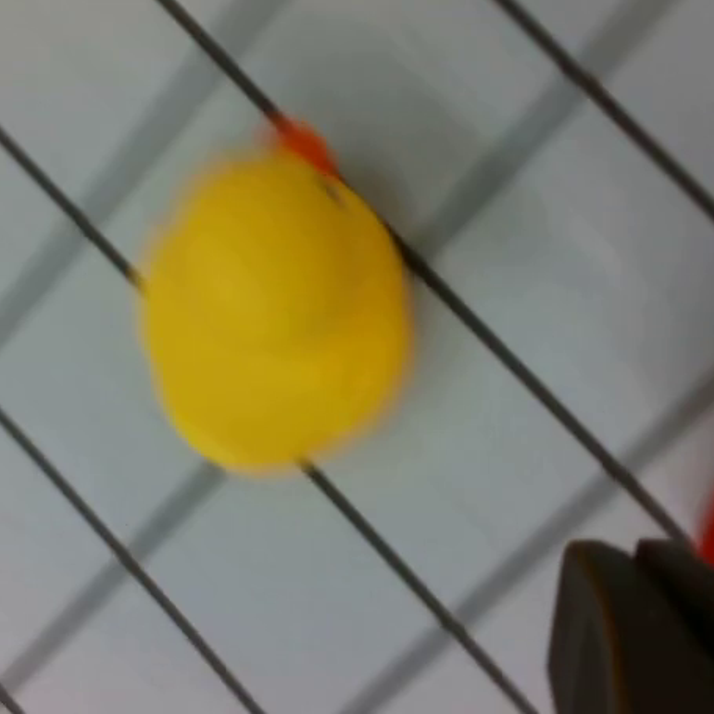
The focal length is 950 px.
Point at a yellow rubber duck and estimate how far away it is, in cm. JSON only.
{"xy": [275, 311], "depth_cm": 14.0}
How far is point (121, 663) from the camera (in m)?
0.193
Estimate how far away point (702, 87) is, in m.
0.156
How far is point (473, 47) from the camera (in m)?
0.166
